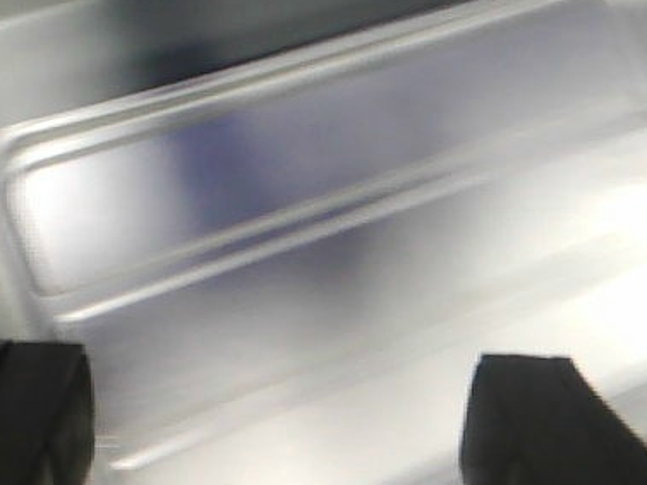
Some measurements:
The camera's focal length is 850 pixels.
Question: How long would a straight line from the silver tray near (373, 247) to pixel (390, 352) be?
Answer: around 0.035 meters

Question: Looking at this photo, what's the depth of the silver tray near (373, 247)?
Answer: around 0.283 meters

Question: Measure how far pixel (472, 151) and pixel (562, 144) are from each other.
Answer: around 0.034 meters

